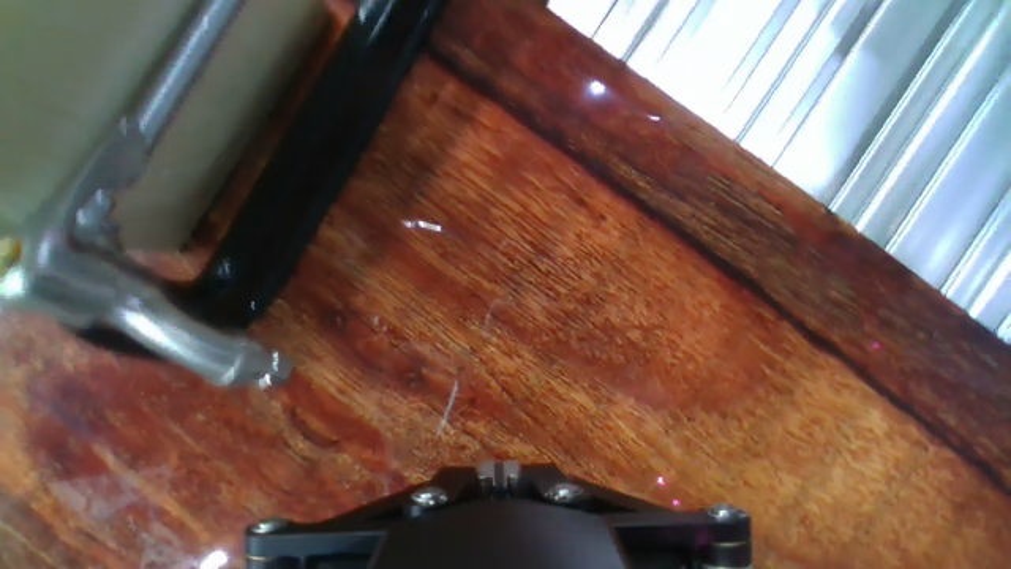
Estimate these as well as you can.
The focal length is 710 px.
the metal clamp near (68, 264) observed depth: 0.231 metres.
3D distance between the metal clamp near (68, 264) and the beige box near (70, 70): 0.073 metres.
